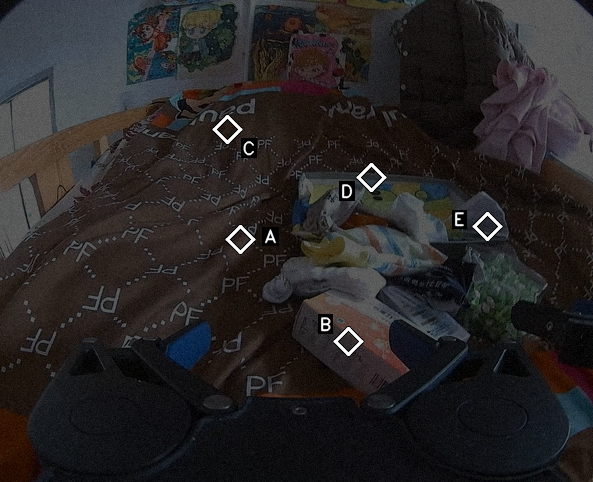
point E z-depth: 39.3 centimetres
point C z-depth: 62.0 centimetres
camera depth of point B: 21.9 centimetres
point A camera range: 36.9 centimetres
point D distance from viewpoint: 58.5 centimetres
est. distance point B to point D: 45.5 centimetres
